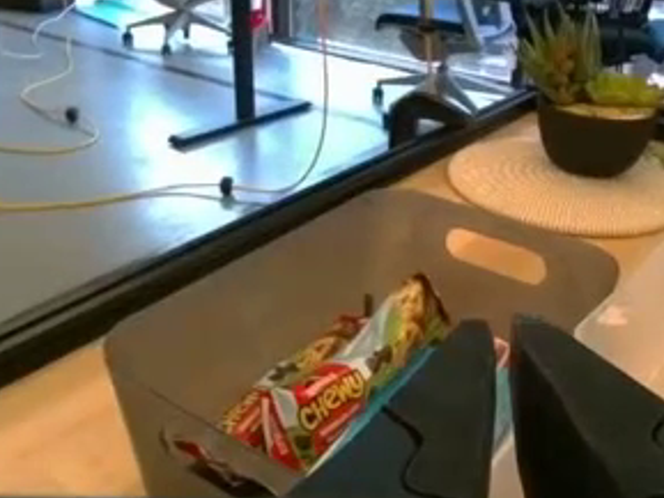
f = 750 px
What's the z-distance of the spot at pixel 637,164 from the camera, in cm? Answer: Depth: 64 centimeters.
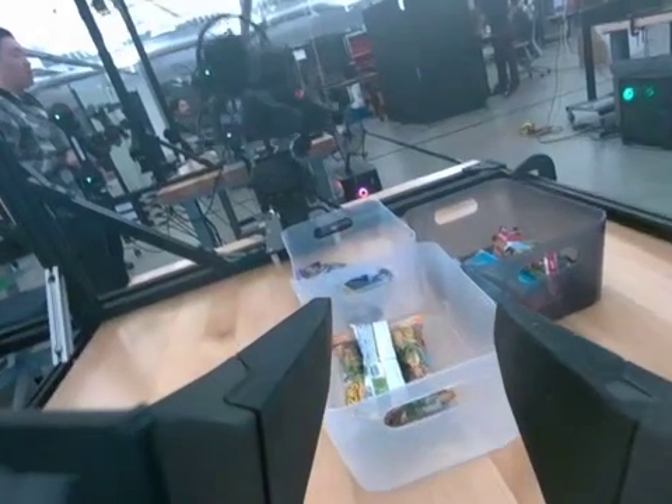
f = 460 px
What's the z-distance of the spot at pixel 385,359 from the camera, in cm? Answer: Depth: 36 centimeters.
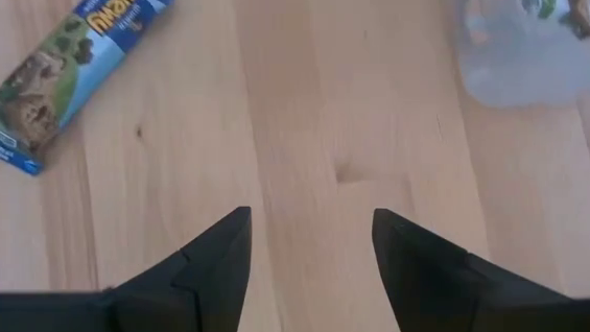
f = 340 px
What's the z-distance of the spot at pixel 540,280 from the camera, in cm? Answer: Depth: 22 centimeters.
